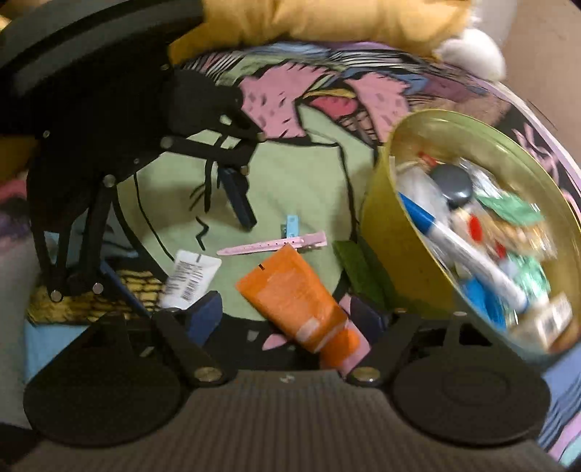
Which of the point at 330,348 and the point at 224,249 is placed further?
the point at 224,249

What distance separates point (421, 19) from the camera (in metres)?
0.438

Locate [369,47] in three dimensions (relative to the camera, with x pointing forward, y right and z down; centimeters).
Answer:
(48.5, 18.4, -41.0)

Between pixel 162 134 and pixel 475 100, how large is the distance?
0.634m

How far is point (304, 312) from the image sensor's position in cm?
17.7

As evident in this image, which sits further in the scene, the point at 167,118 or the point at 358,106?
the point at 358,106

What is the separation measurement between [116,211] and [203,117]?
0.438 ft

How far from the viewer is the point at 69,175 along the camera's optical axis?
10.5 centimetres

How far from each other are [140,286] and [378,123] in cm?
33.5

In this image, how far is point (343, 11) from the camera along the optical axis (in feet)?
1.282

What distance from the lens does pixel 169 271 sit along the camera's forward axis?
0.193 m

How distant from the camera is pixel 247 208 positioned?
0.676 feet

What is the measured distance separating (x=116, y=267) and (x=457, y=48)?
888 millimetres

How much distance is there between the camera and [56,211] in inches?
4.20

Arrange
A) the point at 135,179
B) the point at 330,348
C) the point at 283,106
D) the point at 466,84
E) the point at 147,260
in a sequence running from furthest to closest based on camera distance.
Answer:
1. the point at 466,84
2. the point at 283,106
3. the point at 135,179
4. the point at 147,260
5. the point at 330,348

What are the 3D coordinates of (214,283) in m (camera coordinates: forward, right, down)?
(0.192, -0.053, 0.039)

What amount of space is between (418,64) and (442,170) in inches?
16.83

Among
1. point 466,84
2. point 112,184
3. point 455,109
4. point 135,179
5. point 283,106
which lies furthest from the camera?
point 466,84

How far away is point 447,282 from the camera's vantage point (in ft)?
0.430

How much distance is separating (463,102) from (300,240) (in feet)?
1.638

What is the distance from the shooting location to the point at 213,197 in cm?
23.5

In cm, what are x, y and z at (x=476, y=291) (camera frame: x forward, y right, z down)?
(15.1, 13.2, 4.2)

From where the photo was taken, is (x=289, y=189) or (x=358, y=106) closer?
(x=289, y=189)
